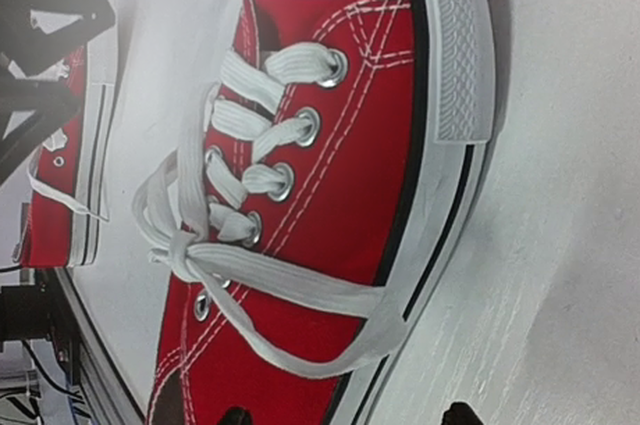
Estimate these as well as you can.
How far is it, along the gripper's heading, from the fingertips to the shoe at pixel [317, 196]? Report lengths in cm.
Roughly 4.2 centimetres
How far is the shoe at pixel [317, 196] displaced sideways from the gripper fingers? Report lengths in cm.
1.0 centimetres to the left
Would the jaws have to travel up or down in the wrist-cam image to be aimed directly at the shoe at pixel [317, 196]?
Up
